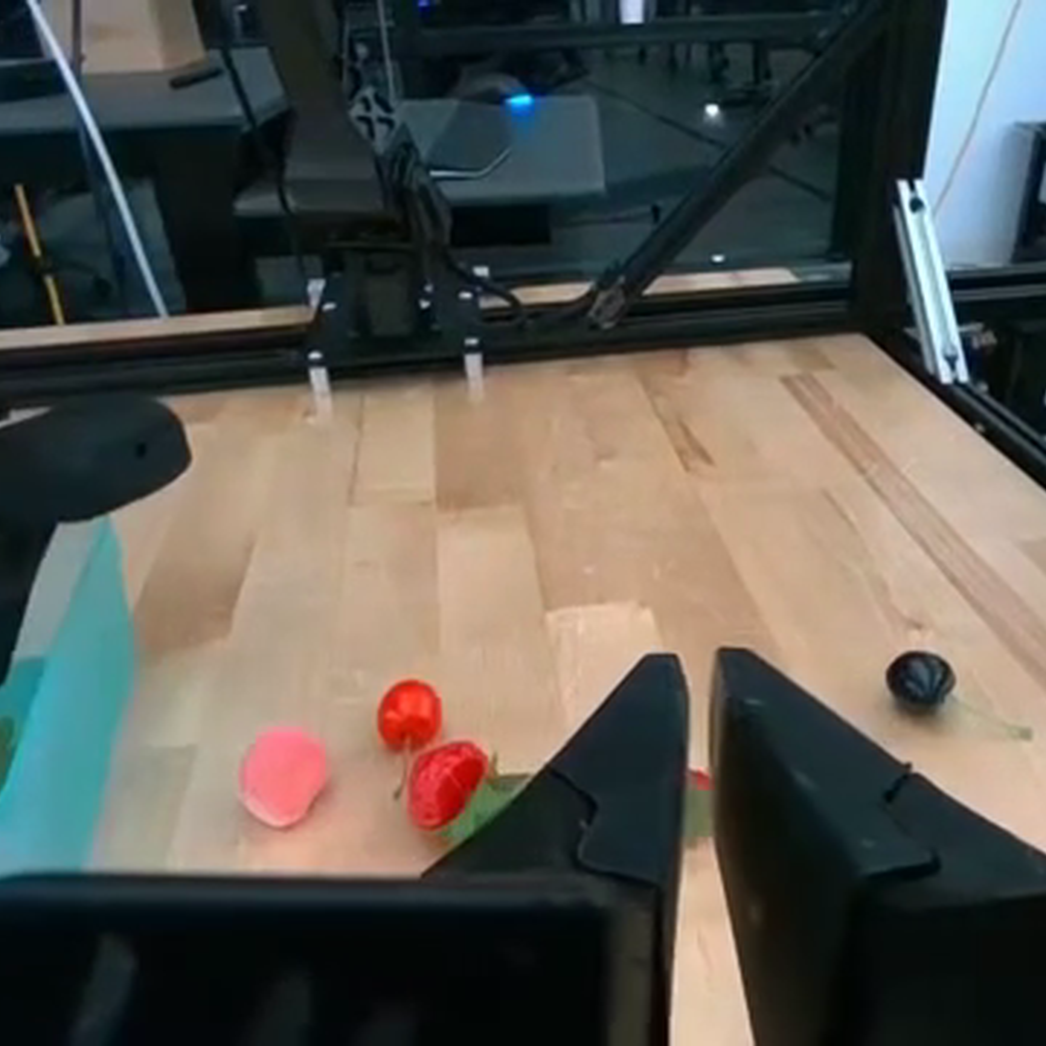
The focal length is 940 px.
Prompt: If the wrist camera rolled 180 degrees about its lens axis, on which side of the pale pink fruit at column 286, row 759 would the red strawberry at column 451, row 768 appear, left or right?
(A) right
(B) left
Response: (B)

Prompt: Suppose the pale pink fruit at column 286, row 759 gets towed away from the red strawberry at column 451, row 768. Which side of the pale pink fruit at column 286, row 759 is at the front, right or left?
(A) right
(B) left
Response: (B)

